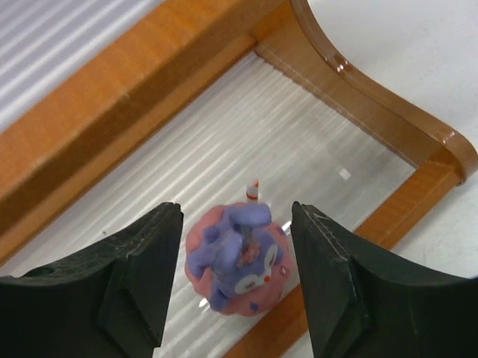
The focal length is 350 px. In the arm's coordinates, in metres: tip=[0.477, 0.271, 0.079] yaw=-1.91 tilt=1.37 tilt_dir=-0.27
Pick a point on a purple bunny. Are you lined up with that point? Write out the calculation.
Purple bunny: at (239, 251)
Where the gripper would land if lowered straight down: (232, 197)
Offset right in the image ≈ 0.003 m
Offset up in the image ≈ -0.023 m
Image right, in the arm's axes = (cos(yaw), sin(yaw)) = (cos(-1.91), sin(-1.91)) = (-0.333, -0.943)
Image up, in the arm's axes = (-sin(yaw), cos(yaw)) = (0.943, -0.333)
Move = offset right × image right + offset up × image up = 0.003 × (-0.333, -0.943) + (-0.023) × (0.943, -0.333) = (-0.023, 0.005) m
Goal = tip + move = (0.477, 0.271) + (-0.023, 0.005) = (0.454, 0.276) m
Length of the move = √((-0.023)² + 0.005²) = 0.024 m
Lined up (within 0.02 m)? 0.024 ≥ 0.02, so no
